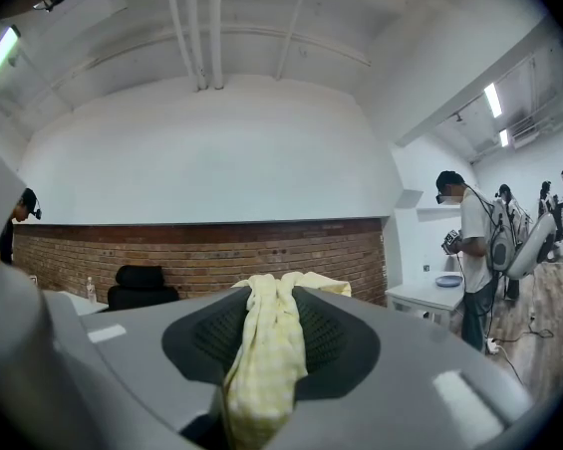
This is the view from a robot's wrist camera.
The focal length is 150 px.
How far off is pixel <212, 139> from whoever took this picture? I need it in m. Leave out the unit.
1.013
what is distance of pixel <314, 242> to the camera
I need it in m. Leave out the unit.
1.236
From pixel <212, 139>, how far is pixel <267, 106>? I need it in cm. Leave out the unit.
63.0
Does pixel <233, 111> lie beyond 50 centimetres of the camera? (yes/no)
yes
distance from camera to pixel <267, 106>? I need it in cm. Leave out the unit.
116.6
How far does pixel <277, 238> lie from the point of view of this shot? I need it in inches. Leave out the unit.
46.0
